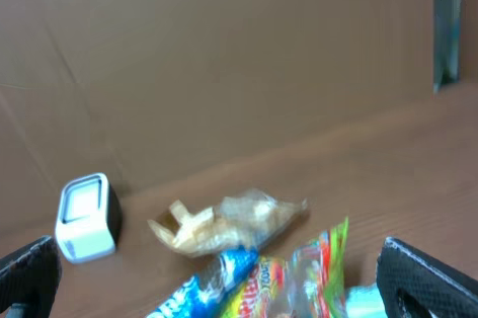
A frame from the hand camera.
Query: Tell me the sideways distance I'd have to cover to line up with the blue Oreo pack at column 201, row 297.
Result: 0.020 metres left.
Query: For pointing straight at the blue Oreo pack at column 201, row 297, is the needed shift up or down in the camera frame?
Result: Down.
Query: What is the depth gap between the gripper fingertips and the blue Oreo pack at column 201, row 297, along the approach direction only?
Result: 0.196 metres.
